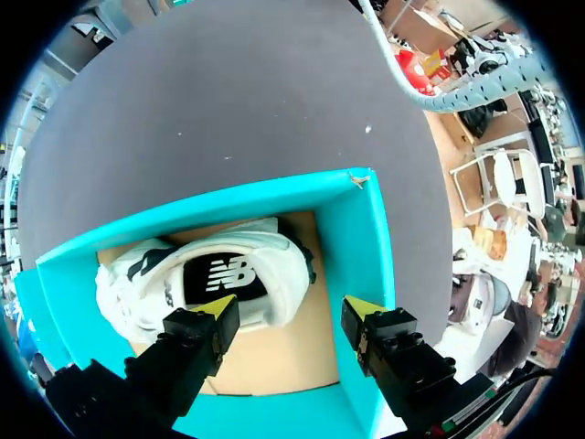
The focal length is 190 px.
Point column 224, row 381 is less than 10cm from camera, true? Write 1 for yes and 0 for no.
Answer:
0
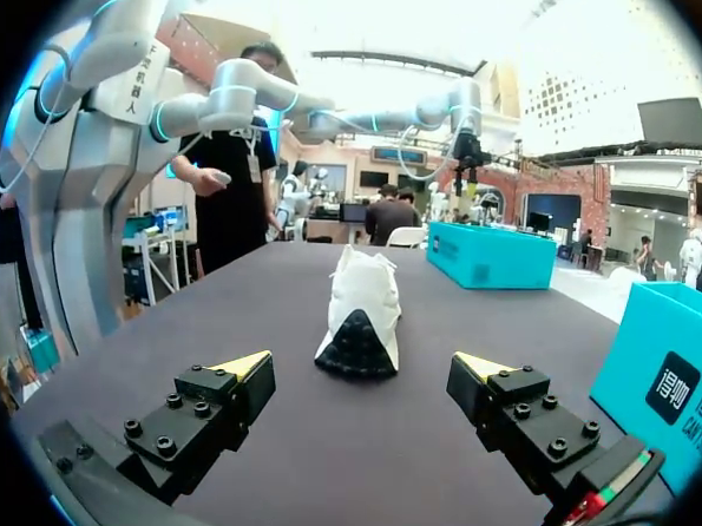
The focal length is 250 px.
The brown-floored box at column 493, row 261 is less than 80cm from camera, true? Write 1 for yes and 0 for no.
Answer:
1
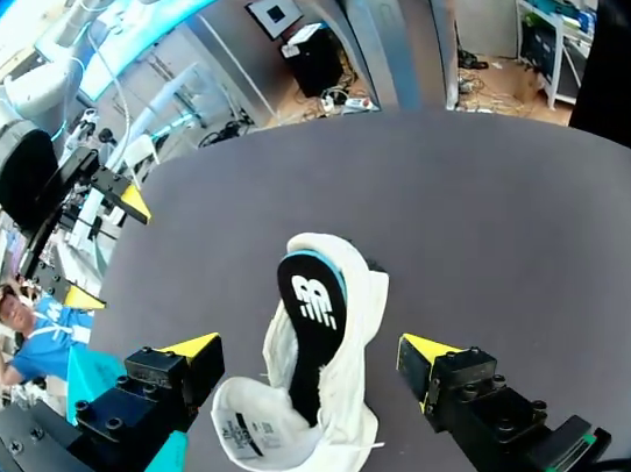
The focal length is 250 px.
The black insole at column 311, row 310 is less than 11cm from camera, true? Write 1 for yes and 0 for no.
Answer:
0
